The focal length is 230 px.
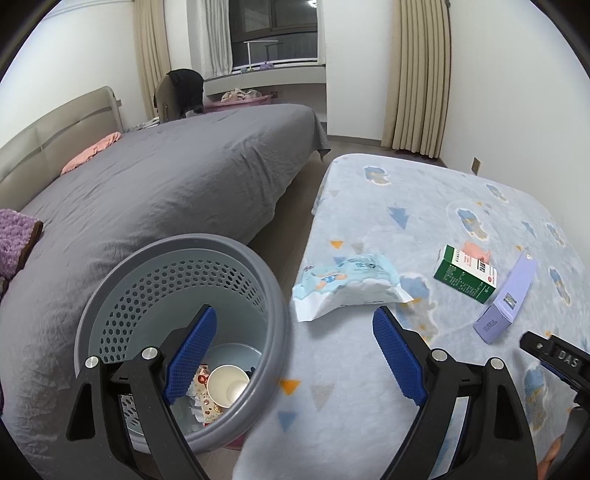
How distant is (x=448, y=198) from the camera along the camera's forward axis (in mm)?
359

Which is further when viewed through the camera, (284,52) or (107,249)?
(284,52)

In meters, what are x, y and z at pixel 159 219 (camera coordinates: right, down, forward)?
(-0.253, -0.052, 0.365)

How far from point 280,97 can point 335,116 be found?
92.2 centimetres

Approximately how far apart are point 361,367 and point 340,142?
209.1 centimetres

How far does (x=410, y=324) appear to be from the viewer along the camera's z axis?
0.626 ft

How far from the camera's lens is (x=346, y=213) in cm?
32.7

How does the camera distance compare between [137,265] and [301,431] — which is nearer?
[301,431]

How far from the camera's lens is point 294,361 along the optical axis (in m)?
0.17

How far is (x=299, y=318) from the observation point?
0.585ft

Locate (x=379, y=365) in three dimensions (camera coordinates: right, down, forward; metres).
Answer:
(0.072, 0.101, 0.166)

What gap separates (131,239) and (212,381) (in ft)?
0.89

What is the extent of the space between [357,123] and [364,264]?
2.00m

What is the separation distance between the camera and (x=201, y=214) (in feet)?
1.51

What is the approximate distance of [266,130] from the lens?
0.70 m

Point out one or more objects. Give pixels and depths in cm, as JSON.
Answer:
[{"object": "grey basket", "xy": [277, 295], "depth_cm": 20.3}, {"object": "patterned blanket", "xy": [424, 229], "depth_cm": 29.4}]

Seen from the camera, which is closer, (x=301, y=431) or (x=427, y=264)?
(x=301, y=431)

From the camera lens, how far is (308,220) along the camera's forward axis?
1101mm
